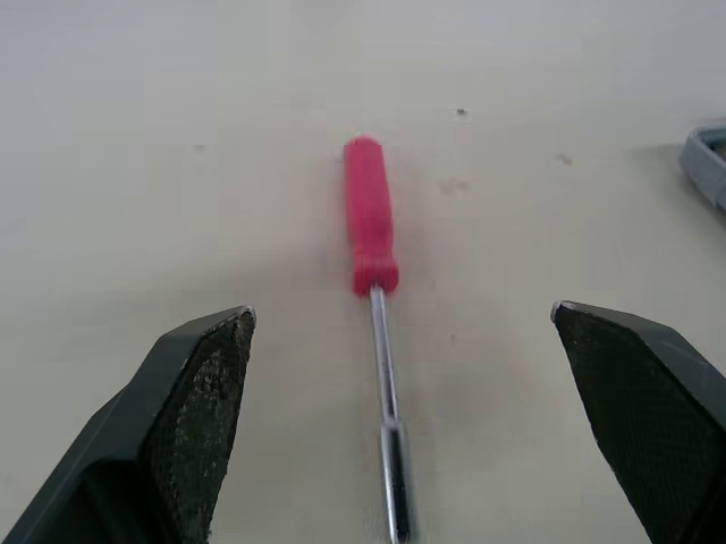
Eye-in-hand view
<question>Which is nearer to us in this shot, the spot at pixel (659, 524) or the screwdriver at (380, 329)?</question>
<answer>The spot at pixel (659, 524)</answer>
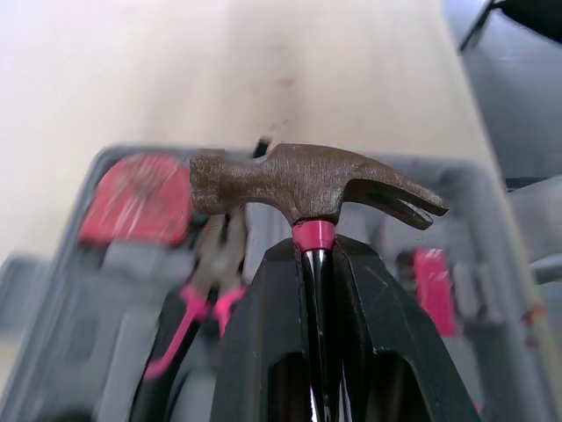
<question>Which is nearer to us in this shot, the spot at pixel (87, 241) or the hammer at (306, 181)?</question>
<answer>The hammer at (306, 181)</answer>
